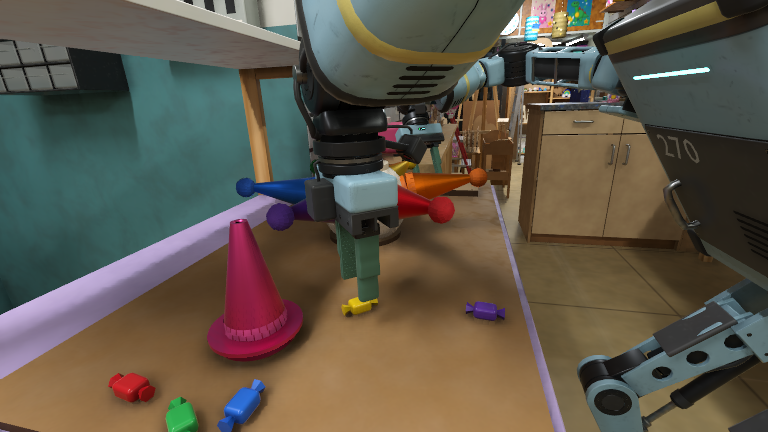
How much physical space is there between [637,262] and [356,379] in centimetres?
251.9

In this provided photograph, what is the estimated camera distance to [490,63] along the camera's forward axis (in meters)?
0.884

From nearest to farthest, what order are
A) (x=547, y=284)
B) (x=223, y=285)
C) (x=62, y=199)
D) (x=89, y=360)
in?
(x=89, y=360) → (x=223, y=285) → (x=62, y=199) → (x=547, y=284)

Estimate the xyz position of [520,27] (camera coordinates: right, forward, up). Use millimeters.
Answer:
(2219, 5540, 3065)

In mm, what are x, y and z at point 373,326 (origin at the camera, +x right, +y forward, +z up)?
(-11, 362, -117)

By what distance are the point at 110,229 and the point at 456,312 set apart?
5.070 ft

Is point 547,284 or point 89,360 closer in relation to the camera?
point 89,360

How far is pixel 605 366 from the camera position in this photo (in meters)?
0.731

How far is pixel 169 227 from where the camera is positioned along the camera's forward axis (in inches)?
51.15

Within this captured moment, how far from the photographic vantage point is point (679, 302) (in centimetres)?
175.8

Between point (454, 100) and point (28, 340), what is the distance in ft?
2.885

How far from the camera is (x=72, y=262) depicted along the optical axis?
1.488 meters

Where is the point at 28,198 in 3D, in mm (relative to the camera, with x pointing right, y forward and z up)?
(-1486, 1424, 73)

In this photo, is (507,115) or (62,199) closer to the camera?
(62,199)

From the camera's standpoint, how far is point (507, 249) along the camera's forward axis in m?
0.554

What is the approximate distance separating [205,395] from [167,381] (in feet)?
0.147

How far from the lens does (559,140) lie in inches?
88.79

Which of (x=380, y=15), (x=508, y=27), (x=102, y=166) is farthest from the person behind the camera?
(x=508, y=27)

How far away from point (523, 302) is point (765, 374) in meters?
1.639

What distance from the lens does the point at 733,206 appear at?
0.463m

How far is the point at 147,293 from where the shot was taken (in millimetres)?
444

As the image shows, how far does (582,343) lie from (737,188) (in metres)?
1.287

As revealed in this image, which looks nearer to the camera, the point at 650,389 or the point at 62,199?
the point at 650,389
